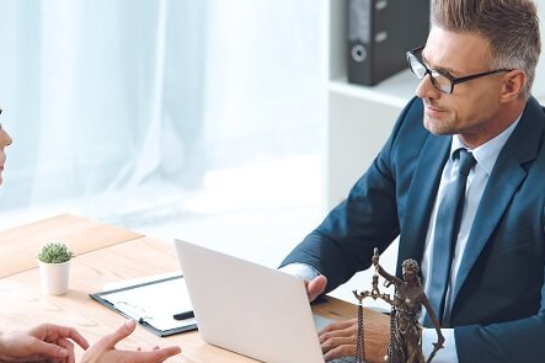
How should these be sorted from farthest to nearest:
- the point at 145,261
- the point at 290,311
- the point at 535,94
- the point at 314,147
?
1. the point at 314,147
2. the point at 535,94
3. the point at 145,261
4. the point at 290,311

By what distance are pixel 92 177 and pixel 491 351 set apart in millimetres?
4689

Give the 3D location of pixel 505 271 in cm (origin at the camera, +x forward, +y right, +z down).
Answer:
(433, 40, 16)

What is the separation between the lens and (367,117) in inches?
325

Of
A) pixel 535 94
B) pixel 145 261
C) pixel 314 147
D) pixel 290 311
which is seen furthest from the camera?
pixel 314 147

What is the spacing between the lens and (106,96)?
8482 mm

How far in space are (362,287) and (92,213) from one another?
57.9 inches

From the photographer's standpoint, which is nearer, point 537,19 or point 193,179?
point 537,19

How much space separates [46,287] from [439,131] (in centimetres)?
78

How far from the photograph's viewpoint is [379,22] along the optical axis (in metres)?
7.84

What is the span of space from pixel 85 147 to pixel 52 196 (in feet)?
0.69

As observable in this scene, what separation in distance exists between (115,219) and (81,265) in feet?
12.0

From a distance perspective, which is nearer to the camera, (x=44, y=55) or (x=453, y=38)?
(x=453, y=38)

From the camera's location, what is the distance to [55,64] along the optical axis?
822 cm

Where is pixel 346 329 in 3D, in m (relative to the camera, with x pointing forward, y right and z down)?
(4.09, 0.12, 0.24)

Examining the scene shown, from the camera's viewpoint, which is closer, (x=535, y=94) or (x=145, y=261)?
(x=145, y=261)

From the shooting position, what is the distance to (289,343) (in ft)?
12.9

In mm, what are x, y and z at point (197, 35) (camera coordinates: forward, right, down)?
(8809, -265, -517)

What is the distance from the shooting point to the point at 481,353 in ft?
12.8

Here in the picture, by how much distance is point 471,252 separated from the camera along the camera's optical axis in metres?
4.34

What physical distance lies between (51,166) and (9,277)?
3695 mm

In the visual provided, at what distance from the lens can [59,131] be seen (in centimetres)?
833

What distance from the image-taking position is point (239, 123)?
9.19 m
